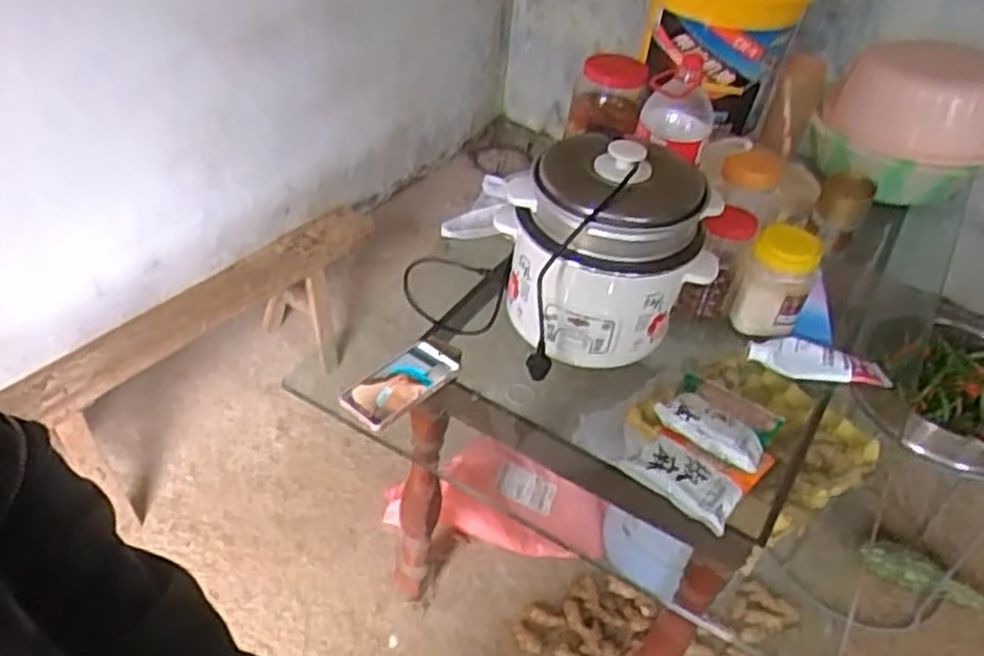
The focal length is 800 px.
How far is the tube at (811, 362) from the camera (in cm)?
117.6
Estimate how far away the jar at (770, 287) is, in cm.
120.8
